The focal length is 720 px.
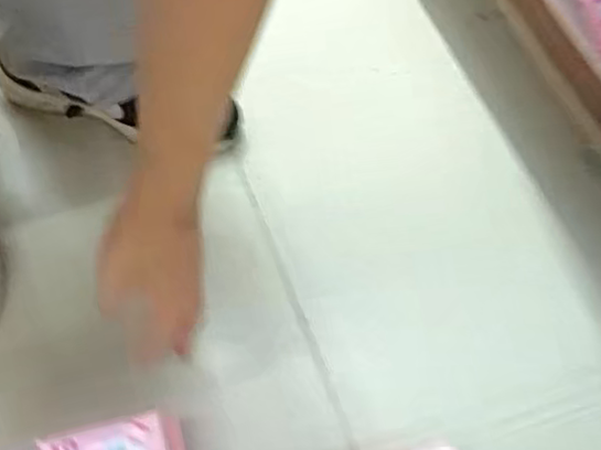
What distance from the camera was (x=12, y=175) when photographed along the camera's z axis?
29.92 inches

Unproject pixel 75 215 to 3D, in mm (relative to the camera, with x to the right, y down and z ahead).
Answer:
(-253, -11, 773)

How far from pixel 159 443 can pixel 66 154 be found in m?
0.37

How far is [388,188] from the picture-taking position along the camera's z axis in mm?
819

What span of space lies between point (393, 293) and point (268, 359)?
0.490ft

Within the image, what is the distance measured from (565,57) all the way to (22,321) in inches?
23.23

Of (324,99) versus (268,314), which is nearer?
(268,314)

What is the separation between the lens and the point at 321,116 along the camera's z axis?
0.85 m

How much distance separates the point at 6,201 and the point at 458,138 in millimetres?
516

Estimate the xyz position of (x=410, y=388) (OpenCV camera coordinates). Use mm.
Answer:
(101, 157, 703)

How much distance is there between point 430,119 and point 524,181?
0.420ft

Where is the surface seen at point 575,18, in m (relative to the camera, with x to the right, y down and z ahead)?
(0.239, -0.184, 0.692)

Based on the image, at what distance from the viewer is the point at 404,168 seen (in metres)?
0.84

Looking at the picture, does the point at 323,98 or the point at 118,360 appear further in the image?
the point at 323,98

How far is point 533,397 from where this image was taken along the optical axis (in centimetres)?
71.6

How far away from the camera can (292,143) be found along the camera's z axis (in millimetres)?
825

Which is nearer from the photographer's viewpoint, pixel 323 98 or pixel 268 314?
pixel 268 314

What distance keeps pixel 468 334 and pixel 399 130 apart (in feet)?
0.83

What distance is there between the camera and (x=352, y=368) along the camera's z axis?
0.69 metres

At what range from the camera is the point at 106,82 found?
27.75 inches

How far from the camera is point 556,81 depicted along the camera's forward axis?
71.6cm
